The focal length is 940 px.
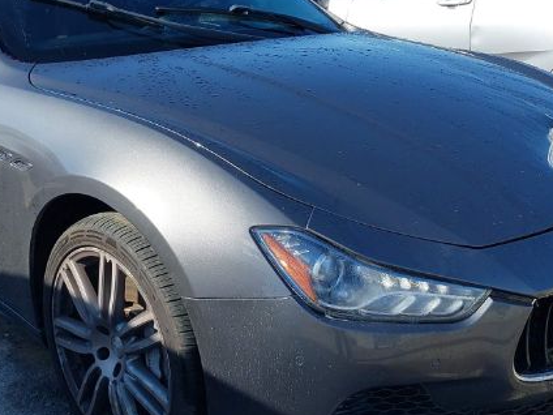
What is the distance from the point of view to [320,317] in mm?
2210

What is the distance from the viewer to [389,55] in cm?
347

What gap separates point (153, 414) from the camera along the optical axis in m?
2.61

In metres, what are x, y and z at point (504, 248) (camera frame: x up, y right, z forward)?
(-0.10, 0.56, 2.31)

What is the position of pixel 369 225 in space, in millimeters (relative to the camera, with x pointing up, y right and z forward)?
(-43, 226, 2282)

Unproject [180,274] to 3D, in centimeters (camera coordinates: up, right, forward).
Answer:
(-17, -24, 237)

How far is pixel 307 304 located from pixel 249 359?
22 centimetres

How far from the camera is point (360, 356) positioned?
221cm

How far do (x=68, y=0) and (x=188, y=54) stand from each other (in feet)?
1.69

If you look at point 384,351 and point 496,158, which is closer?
point 384,351

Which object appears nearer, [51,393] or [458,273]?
[458,273]

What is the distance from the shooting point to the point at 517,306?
2241mm

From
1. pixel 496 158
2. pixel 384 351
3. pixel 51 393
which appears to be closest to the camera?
pixel 384 351

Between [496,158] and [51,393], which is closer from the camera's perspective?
[496,158]

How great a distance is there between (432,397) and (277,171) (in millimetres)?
678

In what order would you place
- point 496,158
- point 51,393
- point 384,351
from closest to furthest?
1. point 384,351
2. point 496,158
3. point 51,393

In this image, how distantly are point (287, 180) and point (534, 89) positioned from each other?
1.34 m

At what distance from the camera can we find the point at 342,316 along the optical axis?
2.21 metres

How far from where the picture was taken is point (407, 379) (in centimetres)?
225

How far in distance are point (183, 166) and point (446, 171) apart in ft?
2.32

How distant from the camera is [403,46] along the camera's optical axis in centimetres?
371

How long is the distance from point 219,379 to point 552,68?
530cm

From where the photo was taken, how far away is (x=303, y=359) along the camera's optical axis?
2.25 metres
